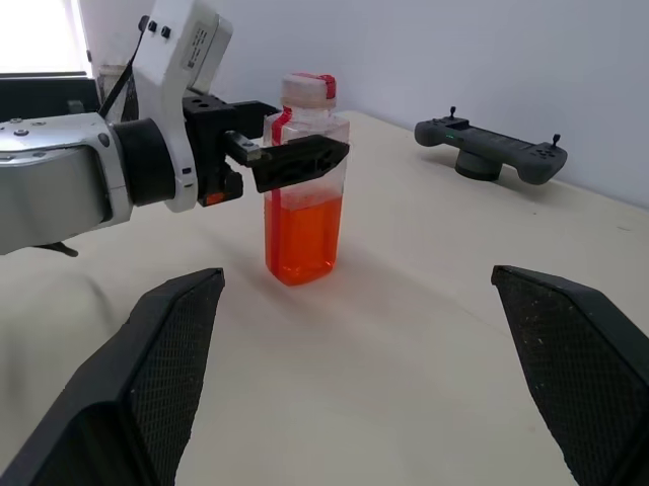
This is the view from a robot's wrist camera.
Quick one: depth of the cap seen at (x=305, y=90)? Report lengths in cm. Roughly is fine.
27 cm

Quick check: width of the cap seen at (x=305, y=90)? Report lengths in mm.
23 mm

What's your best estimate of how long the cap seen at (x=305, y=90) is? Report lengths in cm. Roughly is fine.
4 cm

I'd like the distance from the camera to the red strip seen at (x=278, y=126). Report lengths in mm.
268 mm

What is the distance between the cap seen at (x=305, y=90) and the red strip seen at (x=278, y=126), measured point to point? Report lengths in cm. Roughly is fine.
3 cm

